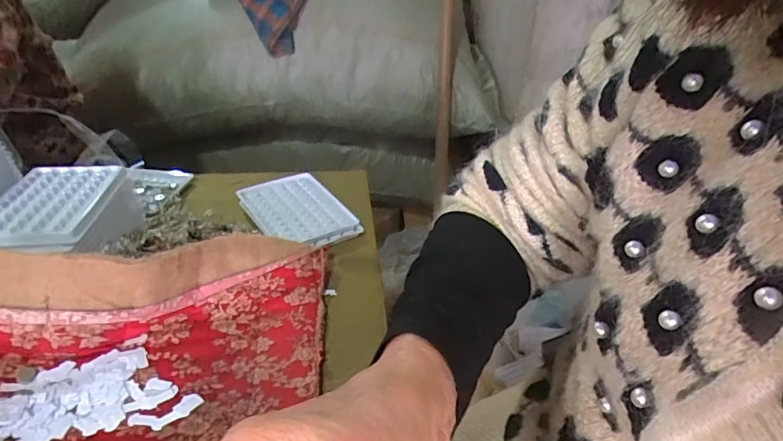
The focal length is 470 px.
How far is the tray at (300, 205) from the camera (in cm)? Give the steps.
Endpoints: (235, 193), (364, 231)
Real size ≈ 15.5 cm
Size in the image = sqrt((364 - 235)^2 + (231 - 193)^2) = 134 px
Depth = focal length * real size / size in the image = 470 * 15.5 / 134 = 54.4 cm
